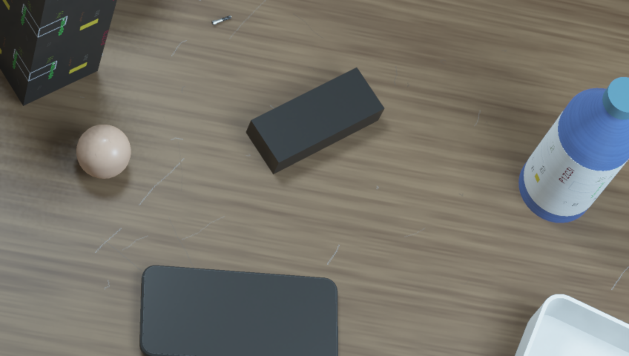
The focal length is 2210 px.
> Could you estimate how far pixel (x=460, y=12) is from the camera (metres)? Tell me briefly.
In camera coordinates, pixel (x=460, y=12) has a depth of 1.89 meters.
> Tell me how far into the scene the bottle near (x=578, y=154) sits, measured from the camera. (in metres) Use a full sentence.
The camera sees the bottle near (x=578, y=154) at a depth of 1.72 meters.
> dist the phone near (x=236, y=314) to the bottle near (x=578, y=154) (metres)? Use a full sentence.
The segment joining the phone near (x=236, y=314) and the bottle near (x=578, y=154) has a length of 0.29 meters.
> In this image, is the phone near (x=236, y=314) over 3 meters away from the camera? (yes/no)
No
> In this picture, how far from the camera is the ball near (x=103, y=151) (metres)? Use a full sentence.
Seen from the camera, the ball near (x=103, y=151) lies at a depth of 1.72 meters.
